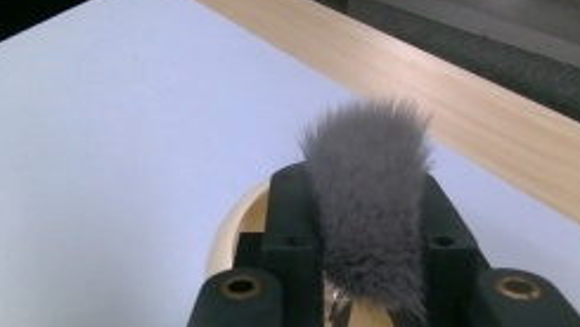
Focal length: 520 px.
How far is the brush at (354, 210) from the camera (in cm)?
8.7
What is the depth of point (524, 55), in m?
1.515
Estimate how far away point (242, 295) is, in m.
0.069
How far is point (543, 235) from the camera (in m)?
0.297
